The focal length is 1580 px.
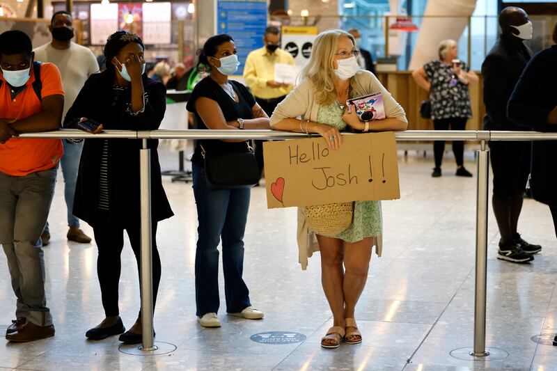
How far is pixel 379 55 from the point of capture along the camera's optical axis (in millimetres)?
25633

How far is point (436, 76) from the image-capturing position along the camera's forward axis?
66.2 ft

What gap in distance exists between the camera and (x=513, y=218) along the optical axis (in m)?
11.9

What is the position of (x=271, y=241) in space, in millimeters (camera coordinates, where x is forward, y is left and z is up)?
(12887, 54, -461)

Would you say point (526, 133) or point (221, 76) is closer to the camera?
point (526, 133)

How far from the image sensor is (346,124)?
7.75 meters

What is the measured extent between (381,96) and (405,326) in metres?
1.56

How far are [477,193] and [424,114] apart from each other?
13.4 metres

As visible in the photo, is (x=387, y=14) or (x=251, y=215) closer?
(x=251, y=215)

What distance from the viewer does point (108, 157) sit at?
7.97 m

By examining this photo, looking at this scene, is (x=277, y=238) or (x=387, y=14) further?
(x=387, y=14)

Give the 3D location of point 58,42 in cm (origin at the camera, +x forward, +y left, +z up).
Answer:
(1276, 178, 116)

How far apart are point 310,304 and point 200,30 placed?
12042 mm

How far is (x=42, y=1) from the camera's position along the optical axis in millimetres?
22357

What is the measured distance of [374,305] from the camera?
9.28 metres

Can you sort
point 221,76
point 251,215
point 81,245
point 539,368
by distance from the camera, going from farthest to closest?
point 251,215 → point 81,245 → point 221,76 → point 539,368

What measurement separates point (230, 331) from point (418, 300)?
157cm

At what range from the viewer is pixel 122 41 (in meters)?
7.85

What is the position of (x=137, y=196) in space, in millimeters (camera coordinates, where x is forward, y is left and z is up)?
(7994, 715, -56)

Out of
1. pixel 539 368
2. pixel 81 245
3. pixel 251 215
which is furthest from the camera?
pixel 251 215

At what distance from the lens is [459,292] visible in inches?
385

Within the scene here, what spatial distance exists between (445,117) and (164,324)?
11.9m

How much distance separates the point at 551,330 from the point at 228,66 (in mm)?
2197
